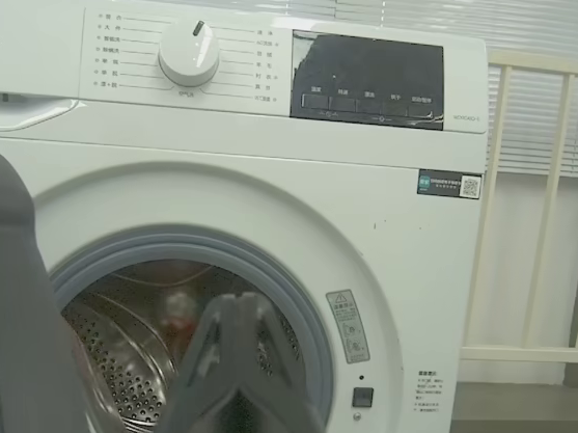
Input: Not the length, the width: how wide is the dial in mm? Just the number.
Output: 52
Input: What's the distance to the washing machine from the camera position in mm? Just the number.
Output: 450
